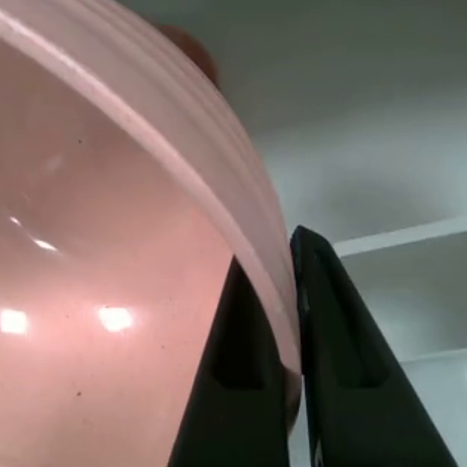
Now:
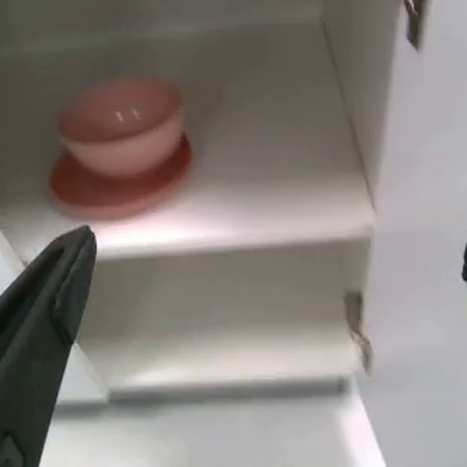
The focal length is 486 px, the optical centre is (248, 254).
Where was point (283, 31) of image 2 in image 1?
out of view
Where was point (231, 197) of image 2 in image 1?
[303, 182]
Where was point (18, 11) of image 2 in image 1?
out of view
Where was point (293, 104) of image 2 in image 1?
out of view
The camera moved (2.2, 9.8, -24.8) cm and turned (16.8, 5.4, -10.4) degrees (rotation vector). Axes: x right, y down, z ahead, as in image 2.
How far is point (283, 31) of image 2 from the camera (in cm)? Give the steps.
Same point in image 1: out of view, so can't triangulate
Depth: about 71.2 cm
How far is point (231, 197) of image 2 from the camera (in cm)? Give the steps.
Same point in image 1: (303, 182)
Lens distortion: small
With the camera's turn undone = (303, 182) rotated by (-16.8, -5.4, 10.4) degrees = (256, 332)
Parallax in y = 332 - 197 = 135 px
Pixels from centre = 332 - 254 = 78 px
Depth = (focal length * move down - pixels from centre * move ahead) / parallax = (486 * 9.8 - 78 * (-24.8)) / 135 = (4762.8 - (-1934.4)) / 135 = 6697.2 / 135 = 49.6 cm
